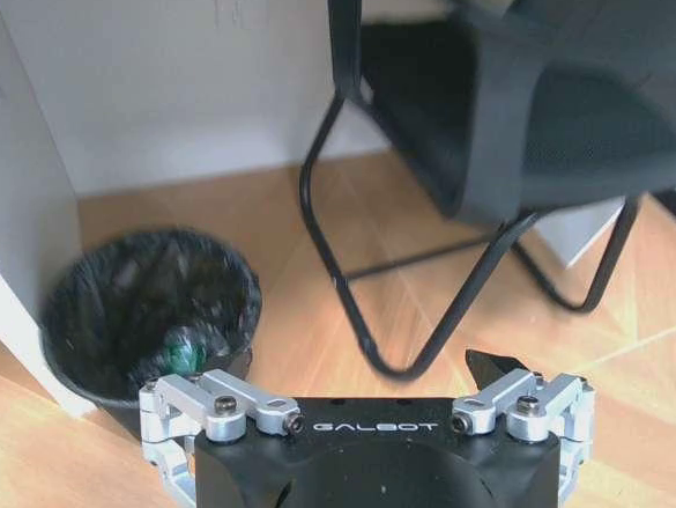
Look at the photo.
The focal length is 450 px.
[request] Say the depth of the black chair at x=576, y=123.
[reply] about 548 millimetres
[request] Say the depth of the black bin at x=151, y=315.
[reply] about 660 millimetres
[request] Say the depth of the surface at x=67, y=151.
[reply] about 843 millimetres
